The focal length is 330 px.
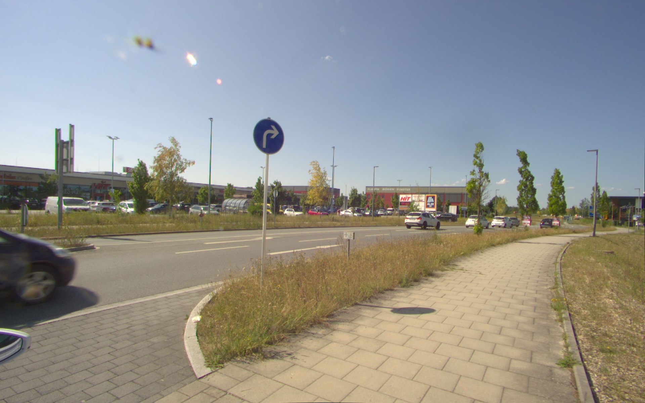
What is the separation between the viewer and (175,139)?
2605 cm

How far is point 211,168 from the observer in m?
35.6

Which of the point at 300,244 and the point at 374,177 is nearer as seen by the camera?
the point at 300,244

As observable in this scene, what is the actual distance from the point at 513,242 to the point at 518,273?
12.4 m

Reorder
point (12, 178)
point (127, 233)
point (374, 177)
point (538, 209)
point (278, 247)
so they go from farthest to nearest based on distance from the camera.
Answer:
1. point (12, 178)
2. point (374, 177)
3. point (538, 209)
4. point (127, 233)
5. point (278, 247)

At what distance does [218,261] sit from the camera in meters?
9.32

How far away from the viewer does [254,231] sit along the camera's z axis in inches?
795

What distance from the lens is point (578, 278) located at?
7.78 m

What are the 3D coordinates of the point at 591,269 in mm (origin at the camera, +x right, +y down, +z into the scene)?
(7864, 1732, 9664)

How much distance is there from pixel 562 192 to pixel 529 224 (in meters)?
11.2

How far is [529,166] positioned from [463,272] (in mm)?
25350

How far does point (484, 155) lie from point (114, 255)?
19043mm

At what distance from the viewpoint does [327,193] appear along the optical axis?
39.6 meters

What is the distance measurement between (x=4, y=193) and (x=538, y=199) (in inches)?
2781

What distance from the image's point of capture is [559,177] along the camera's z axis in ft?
118

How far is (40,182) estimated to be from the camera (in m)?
58.1

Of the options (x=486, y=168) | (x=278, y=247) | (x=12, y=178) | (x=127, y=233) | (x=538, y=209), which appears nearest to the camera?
(x=278, y=247)

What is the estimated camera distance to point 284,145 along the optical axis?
19.5ft

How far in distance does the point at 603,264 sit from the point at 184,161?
25.7 meters

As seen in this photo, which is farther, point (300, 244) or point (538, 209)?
point (538, 209)

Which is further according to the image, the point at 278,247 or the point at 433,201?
the point at 433,201

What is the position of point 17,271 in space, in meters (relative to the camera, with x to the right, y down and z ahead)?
(-4.57, 0.93, 4.94)

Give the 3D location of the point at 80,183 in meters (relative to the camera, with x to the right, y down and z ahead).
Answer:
(-46.84, -4.43, 63.68)
